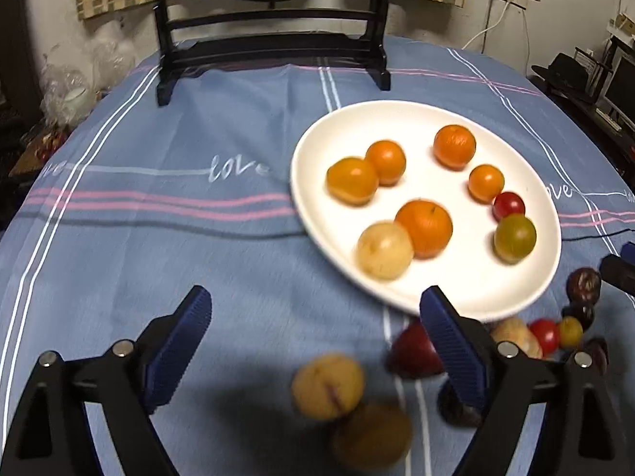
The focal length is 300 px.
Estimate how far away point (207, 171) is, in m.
0.269
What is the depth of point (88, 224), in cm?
21.2
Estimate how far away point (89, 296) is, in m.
0.172
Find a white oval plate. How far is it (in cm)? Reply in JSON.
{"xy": [487, 289], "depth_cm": 19.4}
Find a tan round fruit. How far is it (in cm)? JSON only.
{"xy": [385, 250], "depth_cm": 18.0}
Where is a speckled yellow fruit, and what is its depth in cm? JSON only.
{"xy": [329, 385], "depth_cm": 12.9}
